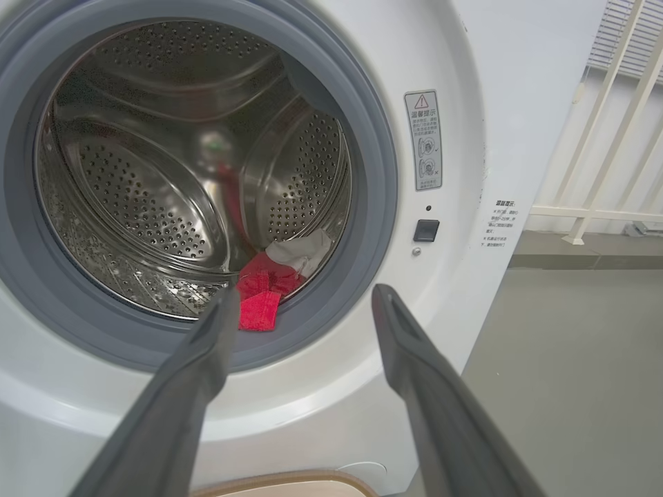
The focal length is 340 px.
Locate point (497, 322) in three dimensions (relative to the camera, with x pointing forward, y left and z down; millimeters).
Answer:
(1094, -524, 237)

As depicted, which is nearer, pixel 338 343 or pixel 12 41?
pixel 12 41

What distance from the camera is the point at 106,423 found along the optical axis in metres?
0.32

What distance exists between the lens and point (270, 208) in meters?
0.66

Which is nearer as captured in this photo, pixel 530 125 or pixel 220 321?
pixel 220 321

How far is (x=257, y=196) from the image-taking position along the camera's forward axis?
638 mm

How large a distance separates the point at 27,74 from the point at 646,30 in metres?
1.83

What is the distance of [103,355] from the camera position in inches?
11.49

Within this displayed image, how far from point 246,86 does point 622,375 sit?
118.2cm

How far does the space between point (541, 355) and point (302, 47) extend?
105.4 centimetres

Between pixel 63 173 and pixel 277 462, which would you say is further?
pixel 63 173

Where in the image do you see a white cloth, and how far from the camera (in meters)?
(300, 249), 0.627 meters

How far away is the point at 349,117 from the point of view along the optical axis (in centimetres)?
26.6

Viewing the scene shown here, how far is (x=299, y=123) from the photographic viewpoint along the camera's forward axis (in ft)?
1.96

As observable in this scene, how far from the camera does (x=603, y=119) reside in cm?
142.1

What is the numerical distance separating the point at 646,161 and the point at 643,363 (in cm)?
94.9

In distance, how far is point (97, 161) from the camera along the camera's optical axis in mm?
551

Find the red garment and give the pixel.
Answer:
(264, 290)

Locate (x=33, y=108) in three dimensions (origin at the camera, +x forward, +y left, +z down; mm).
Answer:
(223, 214, -102)
